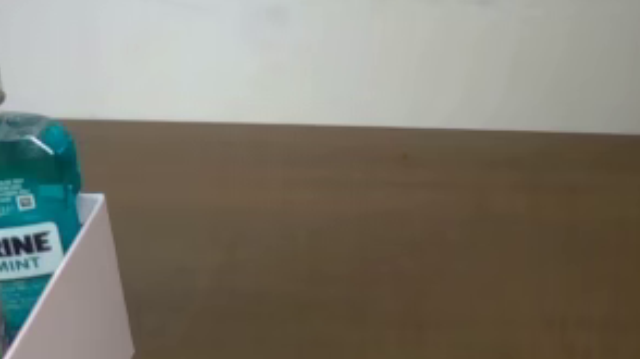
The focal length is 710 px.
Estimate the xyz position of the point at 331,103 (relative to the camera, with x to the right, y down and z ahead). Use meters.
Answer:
(0.012, -0.066, 0.623)

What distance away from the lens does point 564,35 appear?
57.7cm

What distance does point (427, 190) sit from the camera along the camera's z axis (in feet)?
1.708

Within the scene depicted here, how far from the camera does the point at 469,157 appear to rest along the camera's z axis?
0.570 metres

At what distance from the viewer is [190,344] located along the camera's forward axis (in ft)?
1.225

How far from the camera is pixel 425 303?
0.399m

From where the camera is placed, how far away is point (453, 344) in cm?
36.7

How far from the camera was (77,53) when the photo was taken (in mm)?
619

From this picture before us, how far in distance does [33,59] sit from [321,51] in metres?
0.245

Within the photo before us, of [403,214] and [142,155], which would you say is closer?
[403,214]

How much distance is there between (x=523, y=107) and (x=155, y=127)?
32.1cm

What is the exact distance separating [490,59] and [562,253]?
21.1 cm

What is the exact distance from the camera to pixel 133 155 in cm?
57.9

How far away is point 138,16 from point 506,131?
32.7 cm

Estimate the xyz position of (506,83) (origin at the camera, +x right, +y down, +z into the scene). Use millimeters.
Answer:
(161, -82, 601)

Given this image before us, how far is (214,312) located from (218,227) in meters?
0.093

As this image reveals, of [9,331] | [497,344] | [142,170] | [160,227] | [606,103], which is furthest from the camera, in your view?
[606,103]

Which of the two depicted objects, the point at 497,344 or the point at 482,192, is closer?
the point at 497,344

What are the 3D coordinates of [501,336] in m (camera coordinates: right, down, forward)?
(0.098, 0.085, 0.372)

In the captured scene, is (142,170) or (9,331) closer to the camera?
(9,331)

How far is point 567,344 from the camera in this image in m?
0.365

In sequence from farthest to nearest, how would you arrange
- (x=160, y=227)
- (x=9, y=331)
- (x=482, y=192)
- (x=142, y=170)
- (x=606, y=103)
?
1. (x=606, y=103)
2. (x=142, y=170)
3. (x=482, y=192)
4. (x=160, y=227)
5. (x=9, y=331)

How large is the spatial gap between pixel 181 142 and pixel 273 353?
10.95 inches
